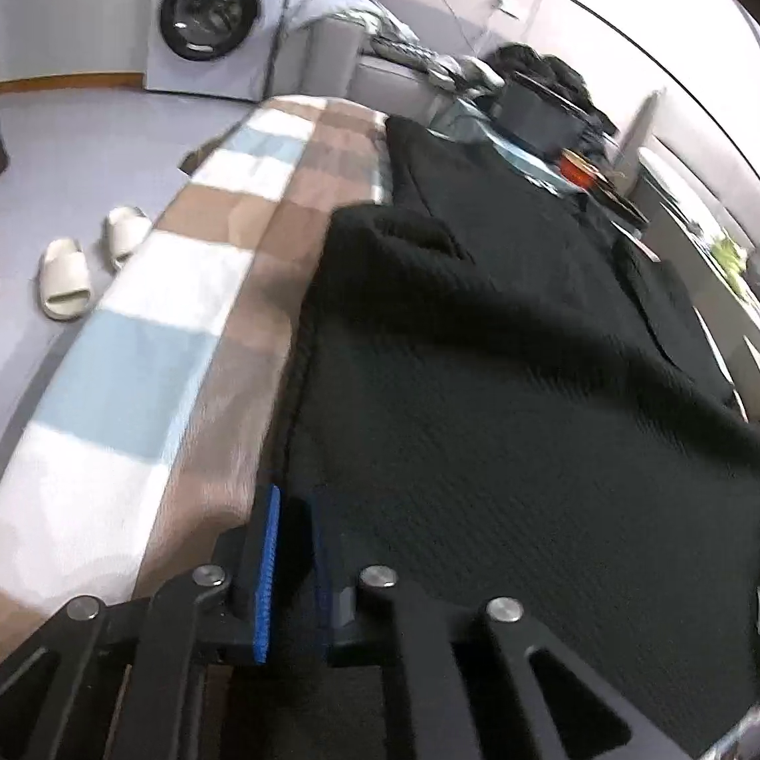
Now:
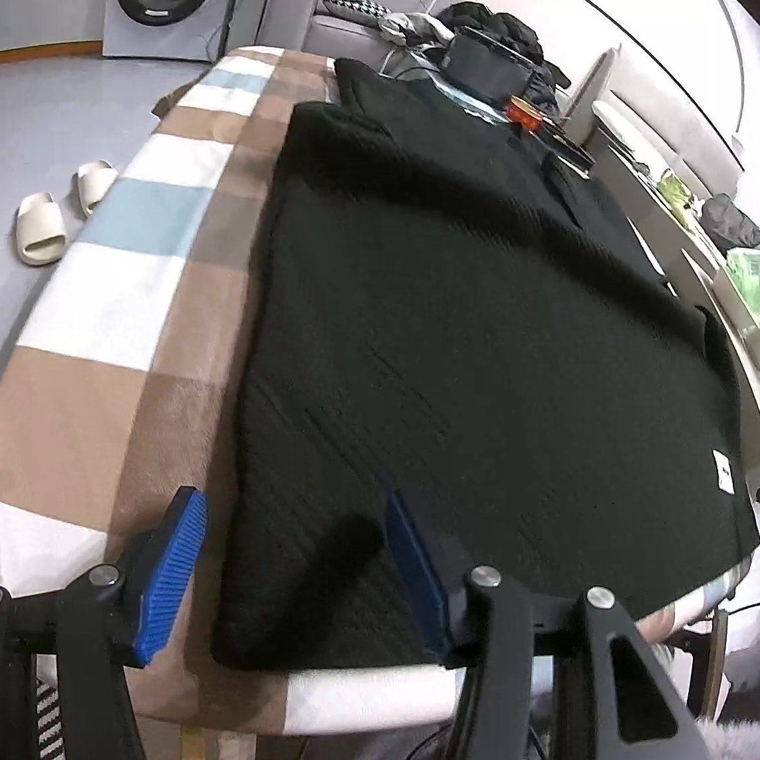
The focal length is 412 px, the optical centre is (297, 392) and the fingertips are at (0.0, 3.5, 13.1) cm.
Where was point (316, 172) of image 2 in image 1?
[358, 311]
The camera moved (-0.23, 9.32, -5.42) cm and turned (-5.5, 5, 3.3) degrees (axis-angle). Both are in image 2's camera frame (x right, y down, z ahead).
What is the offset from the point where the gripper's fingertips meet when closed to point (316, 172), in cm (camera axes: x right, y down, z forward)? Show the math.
In image 1: (358, 311)
Lens distortion: too large to triangulate
Depth ≈ 23.7 cm
Right of the camera ≈ 1.2 cm
Down from the camera ≈ -14.1 cm
From the fingertips = (right, down, depth) − fingertips = (1.2, -14.1, 23.7) − (0.0, 3.5, 13.1) = (1.2, -17.6, 10.6) cm
Between the fingers? no
